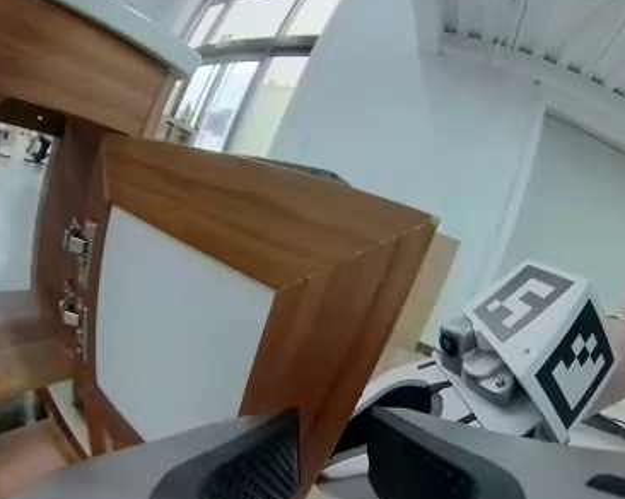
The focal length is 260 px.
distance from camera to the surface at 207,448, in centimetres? 6.4
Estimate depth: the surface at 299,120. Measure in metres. 2.529
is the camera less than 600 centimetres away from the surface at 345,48 Yep
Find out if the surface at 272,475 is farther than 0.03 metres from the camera Yep
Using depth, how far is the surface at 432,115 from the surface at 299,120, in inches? 50.2
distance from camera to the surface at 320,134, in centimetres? 242.6
